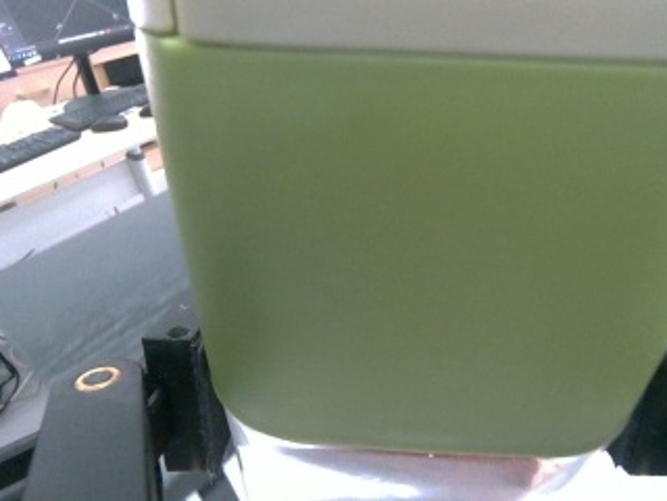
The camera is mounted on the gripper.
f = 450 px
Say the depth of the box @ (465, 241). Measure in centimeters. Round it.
Around 5 cm.

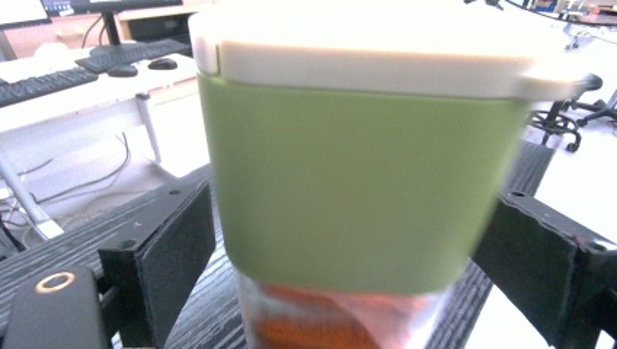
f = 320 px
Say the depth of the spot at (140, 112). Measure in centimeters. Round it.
Around 148 cm.

